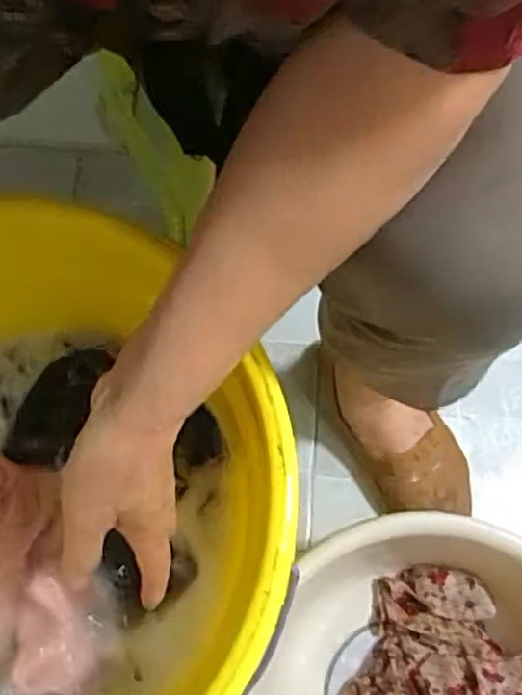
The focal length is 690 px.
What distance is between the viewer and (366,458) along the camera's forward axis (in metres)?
0.689

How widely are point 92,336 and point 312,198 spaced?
0.312 m

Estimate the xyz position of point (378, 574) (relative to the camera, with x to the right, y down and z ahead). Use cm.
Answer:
(11.4, 22.1, 65.3)

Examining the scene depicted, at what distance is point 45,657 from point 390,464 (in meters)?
0.368

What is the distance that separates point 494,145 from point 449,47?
0.197 ft

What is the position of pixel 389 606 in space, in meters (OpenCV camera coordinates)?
(0.121, 0.245, 0.632)

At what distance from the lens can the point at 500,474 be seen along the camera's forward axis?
2.336ft

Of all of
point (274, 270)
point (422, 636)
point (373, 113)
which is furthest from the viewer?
point (422, 636)

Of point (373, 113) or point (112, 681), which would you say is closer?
point (373, 113)

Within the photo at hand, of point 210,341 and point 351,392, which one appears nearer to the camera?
point 210,341

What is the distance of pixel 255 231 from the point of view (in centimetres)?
30.5

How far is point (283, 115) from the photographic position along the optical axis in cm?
29.6

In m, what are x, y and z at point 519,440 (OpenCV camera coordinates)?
(0.269, 0.099, 0.724)

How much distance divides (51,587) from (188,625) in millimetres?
99

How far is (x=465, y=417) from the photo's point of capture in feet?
2.420

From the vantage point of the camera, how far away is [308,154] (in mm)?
292

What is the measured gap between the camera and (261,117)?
0.304 m

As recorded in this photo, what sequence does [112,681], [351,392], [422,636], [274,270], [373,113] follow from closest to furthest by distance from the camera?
1. [373,113]
2. [274,270]
3. [112,681]
4. [422,636]
5. [351,392]

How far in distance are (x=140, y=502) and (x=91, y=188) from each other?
578mm

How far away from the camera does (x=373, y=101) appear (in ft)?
0.918

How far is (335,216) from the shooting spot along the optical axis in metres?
0.298

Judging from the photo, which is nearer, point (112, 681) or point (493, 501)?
point (112, 681)

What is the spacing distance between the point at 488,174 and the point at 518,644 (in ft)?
1.580
